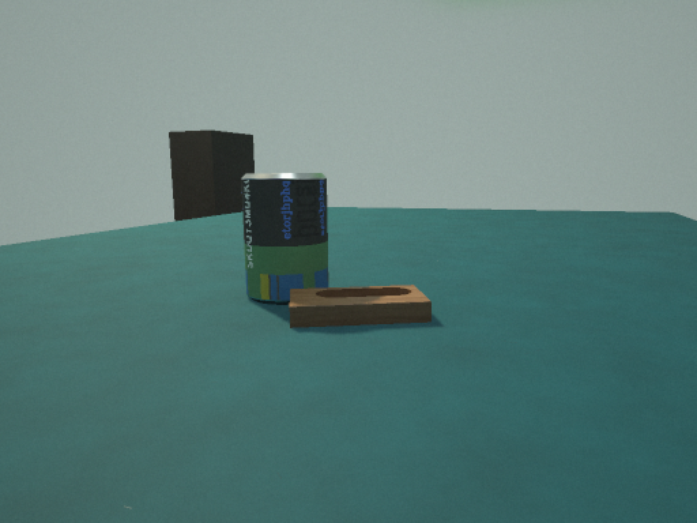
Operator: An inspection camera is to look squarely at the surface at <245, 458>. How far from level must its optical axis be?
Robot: About 90 degrees
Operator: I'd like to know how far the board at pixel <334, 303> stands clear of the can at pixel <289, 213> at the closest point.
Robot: About 6 millimeters
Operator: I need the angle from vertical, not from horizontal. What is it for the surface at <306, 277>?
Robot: About 0 degrees
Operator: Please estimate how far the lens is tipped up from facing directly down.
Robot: About 80 degrees
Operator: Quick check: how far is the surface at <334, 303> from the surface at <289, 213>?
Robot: About 91 millimeters
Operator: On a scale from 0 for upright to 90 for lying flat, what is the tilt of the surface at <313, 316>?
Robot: About 0 degrees
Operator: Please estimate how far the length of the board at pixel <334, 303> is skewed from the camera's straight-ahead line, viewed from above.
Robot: About 84 degrees
